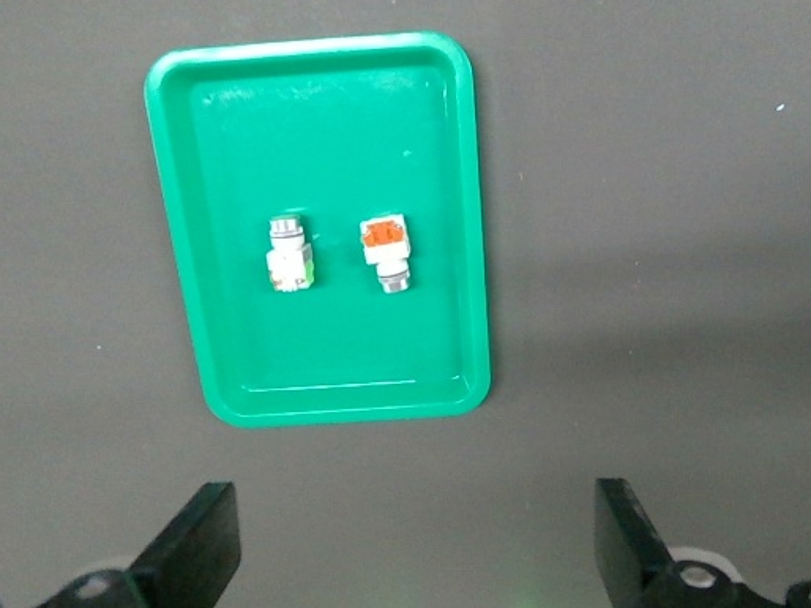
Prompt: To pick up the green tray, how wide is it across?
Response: 262 millimetres.

